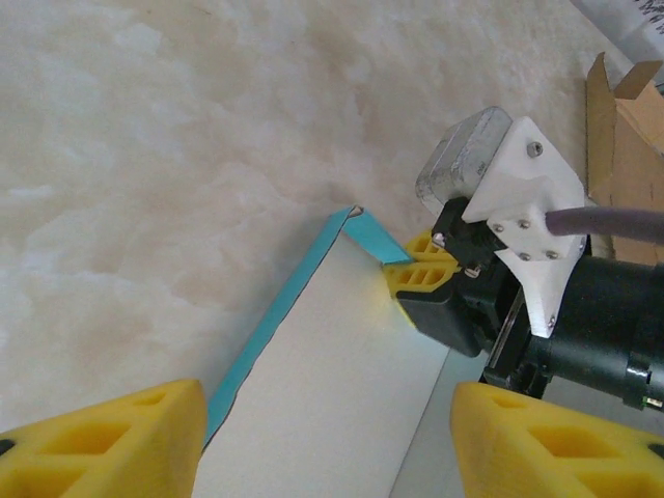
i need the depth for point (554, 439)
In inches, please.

I'd say 2.8 inches.

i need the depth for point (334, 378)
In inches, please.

I'd say 8.9 inches.

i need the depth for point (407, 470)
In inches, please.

I'd say 9.8 inches.

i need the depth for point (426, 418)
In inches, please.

I'd say 10.4 inches.

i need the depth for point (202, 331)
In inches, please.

I'd say 7.4 inches.

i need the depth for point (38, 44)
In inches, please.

I'd say 6.4 inches.

